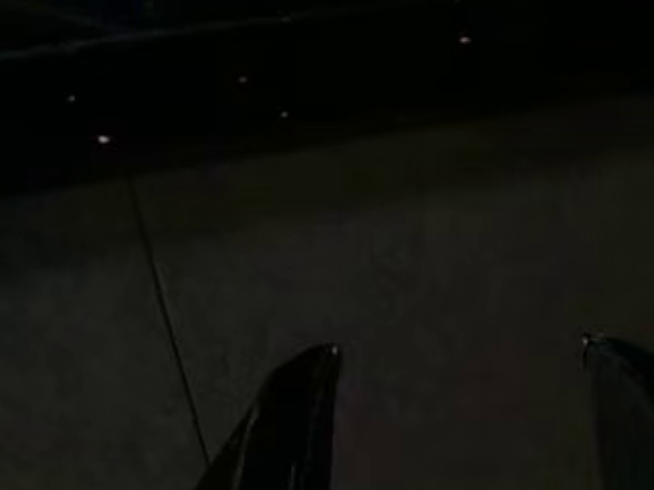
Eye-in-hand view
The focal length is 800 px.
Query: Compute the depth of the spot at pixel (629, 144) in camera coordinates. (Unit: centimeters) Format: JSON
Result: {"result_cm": 39.0}
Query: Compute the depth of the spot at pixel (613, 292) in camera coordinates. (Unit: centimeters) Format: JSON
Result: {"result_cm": 44.7}
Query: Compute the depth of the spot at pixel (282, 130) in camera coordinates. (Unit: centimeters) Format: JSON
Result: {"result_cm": 32.8}
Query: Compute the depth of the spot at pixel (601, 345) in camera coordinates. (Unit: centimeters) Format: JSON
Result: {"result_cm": 10.5}
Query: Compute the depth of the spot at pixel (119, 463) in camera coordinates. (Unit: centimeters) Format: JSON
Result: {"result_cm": 44.5}
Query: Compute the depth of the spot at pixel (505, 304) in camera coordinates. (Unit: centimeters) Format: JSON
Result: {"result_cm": 43.6}
